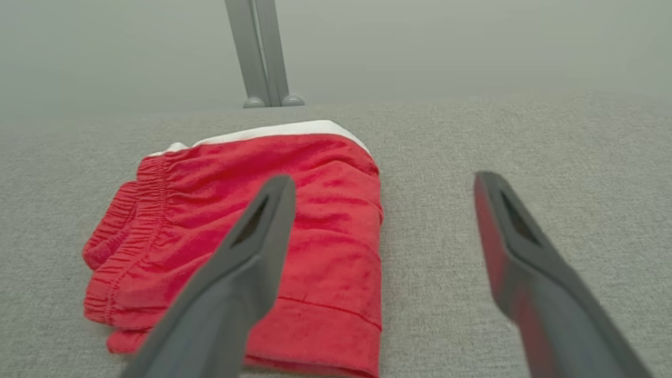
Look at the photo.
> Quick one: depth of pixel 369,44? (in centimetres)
Roughly 72.3 centimetres
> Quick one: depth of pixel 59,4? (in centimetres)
Roughly 71.1 centimetres
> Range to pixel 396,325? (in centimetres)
Roughly 25.6 centimetres
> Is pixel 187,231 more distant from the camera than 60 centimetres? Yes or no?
No
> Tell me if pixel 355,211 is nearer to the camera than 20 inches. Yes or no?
Yes
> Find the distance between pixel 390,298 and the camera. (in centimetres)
Roughly 27.0 centimetres
